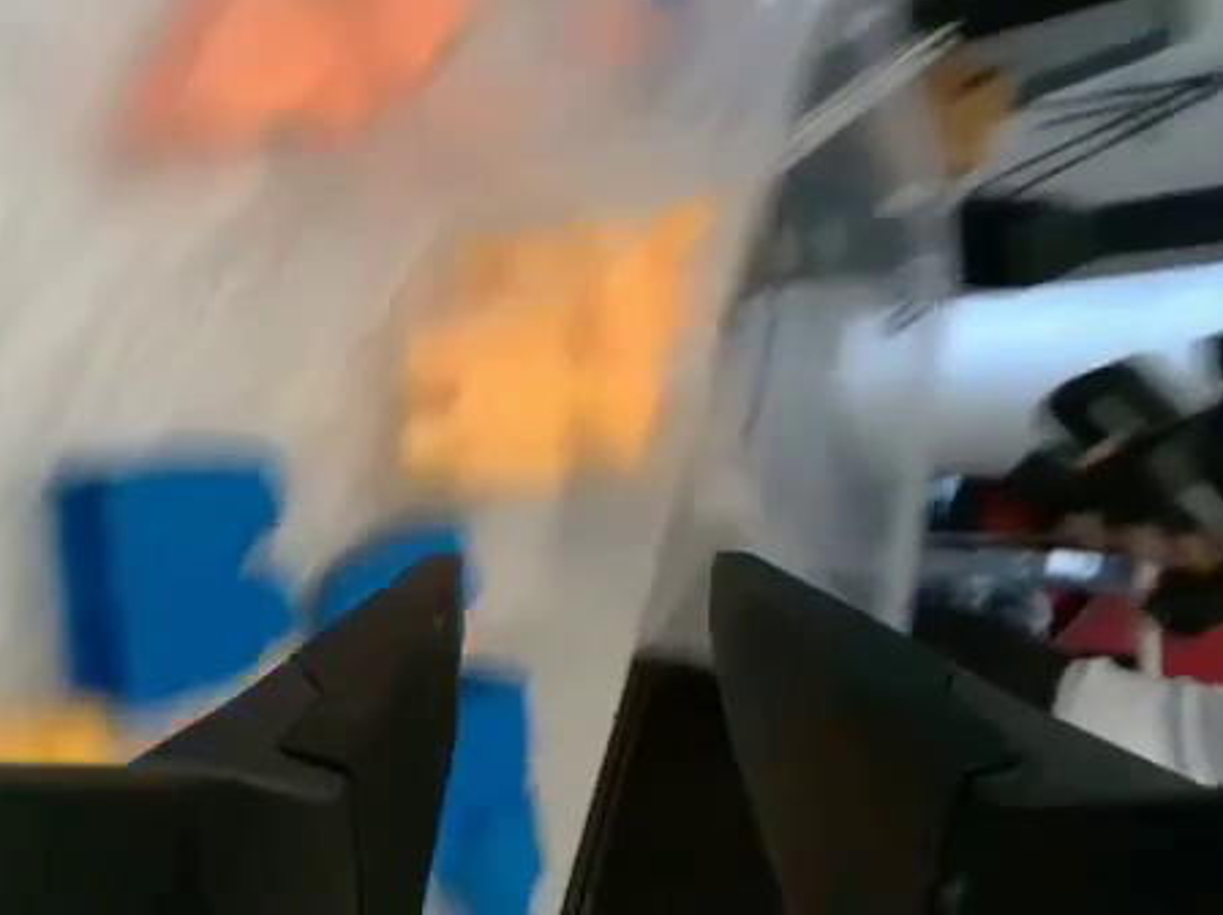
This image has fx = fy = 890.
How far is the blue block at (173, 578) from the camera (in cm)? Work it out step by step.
Real size: about 5.8 cm
Endpoints: (159, 464), (187, 689)
Size in the image = sqrt((187 - 159)^2 + (689 - 464)^2) = 227 px
Depth = focal length * real size / size in the image = 890 * 5.8 / 227 = 22.7 cm
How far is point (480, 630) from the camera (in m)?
0.368
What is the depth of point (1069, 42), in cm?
155.2
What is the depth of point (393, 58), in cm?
30.4
